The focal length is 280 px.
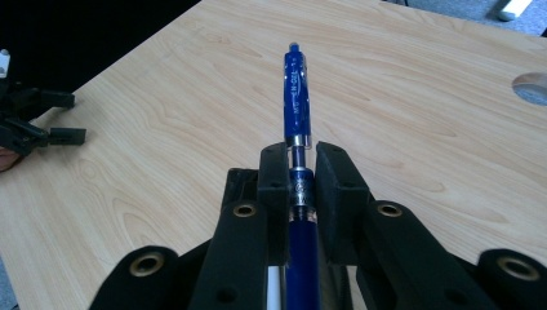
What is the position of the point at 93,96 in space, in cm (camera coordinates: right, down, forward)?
(-29.1, -9.4, 45.1)

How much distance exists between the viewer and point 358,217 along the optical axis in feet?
0.25

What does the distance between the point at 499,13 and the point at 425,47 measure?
129.3 cm

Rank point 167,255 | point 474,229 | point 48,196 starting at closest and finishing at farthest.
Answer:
point 167,255, point 474,229, point 48,196

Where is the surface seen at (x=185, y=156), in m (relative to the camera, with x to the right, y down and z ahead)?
(-0.107, 0.003, 0.342)

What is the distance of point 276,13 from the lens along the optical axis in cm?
47.8

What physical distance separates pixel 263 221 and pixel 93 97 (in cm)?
49.0

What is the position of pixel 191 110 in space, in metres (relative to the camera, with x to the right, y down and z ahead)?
(-0.112, -0.061, 0.385)

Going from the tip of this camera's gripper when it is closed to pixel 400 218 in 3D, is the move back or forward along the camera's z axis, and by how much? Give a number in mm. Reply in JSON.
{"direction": "back", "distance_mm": 44}

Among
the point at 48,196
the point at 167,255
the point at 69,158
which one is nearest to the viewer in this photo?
the point at 167,255

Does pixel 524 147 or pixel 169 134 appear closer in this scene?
pixel 524 147

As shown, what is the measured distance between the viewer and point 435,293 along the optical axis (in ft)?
0.15

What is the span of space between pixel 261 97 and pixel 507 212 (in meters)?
0.28

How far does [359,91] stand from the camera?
34.5 cm

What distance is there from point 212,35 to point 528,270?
50.5 cm

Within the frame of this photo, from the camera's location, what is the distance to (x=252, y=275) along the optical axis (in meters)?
0.05

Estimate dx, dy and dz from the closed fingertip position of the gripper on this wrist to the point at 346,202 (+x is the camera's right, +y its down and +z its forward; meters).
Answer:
(0.011, 0.006, -0.038)

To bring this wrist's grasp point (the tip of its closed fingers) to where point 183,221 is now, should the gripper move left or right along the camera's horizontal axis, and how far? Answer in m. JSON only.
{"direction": "left", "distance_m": 0.103}

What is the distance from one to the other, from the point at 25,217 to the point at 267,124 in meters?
0.32

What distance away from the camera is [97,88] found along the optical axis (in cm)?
46.1

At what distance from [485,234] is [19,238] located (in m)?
0.48

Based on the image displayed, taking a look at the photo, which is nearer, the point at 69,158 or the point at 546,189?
the point at 546,189

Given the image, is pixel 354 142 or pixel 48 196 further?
pixel 48 196

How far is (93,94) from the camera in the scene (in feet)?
1.49

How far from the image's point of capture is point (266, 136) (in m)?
0.34

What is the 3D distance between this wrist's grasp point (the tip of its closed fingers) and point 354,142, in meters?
0.21

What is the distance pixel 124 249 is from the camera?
290mm
